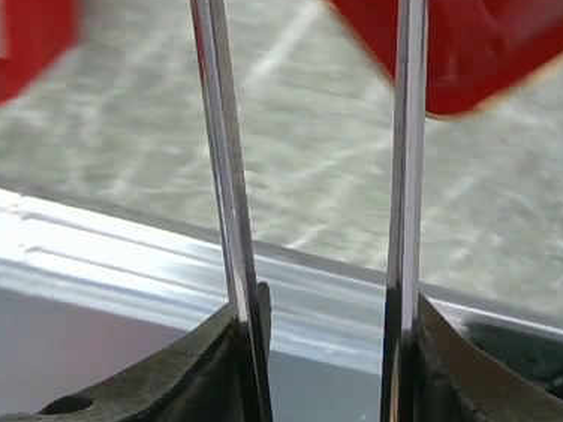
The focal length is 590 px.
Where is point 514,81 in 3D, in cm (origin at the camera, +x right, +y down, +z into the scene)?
(10.8, -6.0, 26.4)

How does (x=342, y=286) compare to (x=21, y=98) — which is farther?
(x=342, y=286)

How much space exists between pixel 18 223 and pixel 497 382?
0.375 metres

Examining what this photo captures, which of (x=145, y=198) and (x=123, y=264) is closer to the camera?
(x=145, y=198)

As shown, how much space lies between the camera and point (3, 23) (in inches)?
9.57

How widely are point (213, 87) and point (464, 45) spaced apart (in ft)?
0.662

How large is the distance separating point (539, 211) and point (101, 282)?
0.293m

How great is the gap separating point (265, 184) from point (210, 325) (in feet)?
0.775

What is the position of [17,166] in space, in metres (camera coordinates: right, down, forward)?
(-0.156, -0.026, 0.371)

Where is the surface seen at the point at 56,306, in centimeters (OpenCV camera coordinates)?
(-16.1, 6.9, 44.2)

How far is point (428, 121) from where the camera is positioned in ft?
1.004

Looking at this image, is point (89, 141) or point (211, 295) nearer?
point (89, 141)

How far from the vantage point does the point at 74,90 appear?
0.332 metres

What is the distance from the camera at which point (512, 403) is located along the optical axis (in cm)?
7.2

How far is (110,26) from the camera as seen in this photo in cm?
30.5

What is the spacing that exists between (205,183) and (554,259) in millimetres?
218

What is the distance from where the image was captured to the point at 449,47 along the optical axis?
0.278 m

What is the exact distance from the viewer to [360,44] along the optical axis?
266mm

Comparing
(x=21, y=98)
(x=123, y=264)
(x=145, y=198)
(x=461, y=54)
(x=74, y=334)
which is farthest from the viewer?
(x=74, y=334)

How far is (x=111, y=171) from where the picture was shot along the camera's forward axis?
362mm

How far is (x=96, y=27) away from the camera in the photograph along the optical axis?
1.007 feet

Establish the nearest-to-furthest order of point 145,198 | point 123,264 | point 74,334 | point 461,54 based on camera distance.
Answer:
point 461,54 < point 145,198 < point 123,264 < point 74,334

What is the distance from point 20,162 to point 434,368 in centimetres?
33.6
